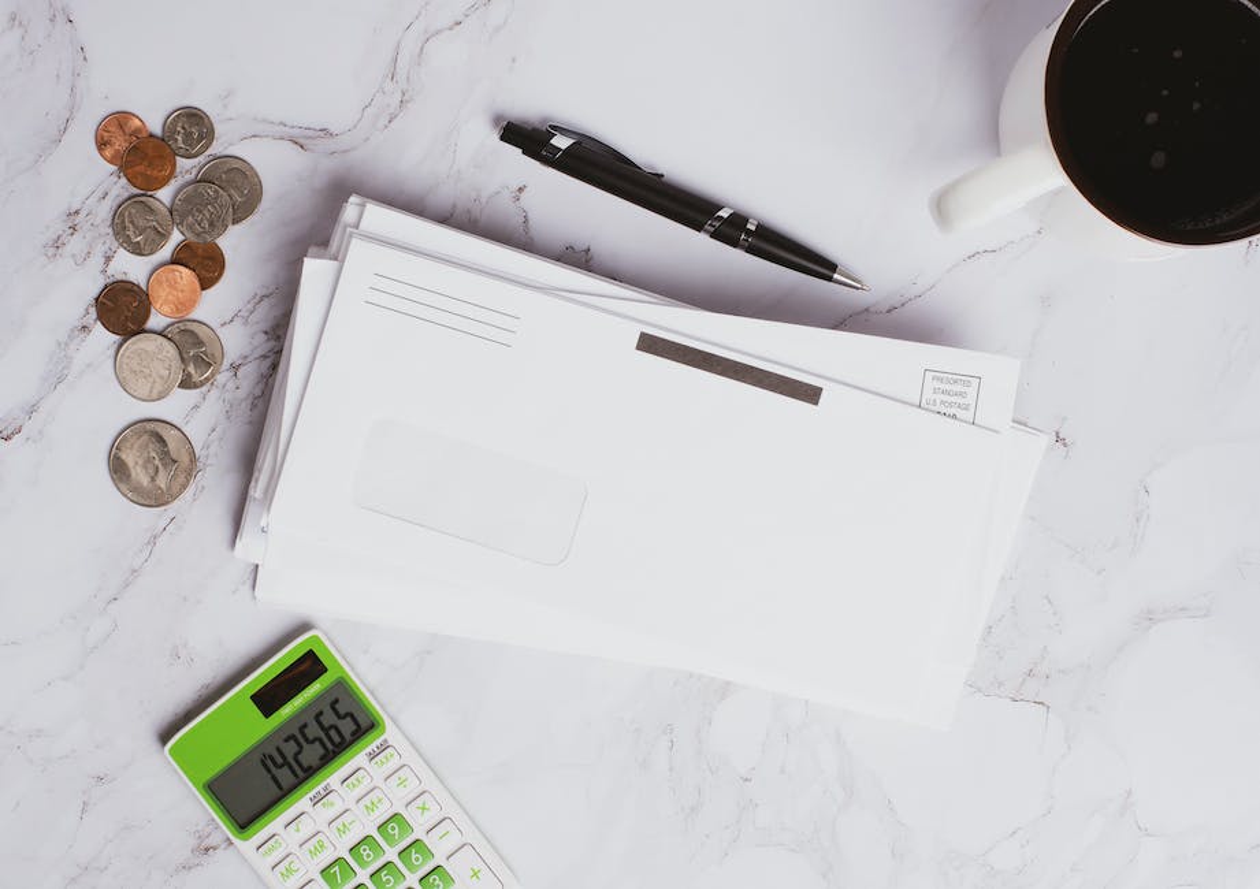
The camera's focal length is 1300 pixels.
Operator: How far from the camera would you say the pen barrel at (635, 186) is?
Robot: 459 mm
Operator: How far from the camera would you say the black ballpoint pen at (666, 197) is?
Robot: 460 mm
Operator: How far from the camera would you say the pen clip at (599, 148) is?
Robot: 462 mm
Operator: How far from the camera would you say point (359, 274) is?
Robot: 435 mm
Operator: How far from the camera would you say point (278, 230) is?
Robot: 467 mm
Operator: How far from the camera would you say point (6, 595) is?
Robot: 475 mm
